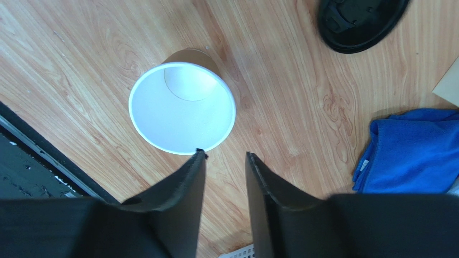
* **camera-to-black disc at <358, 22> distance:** 9.7 inches
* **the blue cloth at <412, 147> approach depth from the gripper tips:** 3.6 inches
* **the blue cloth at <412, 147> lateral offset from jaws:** 9.7 inches to the right
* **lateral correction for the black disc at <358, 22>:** 5.6 inches to the right
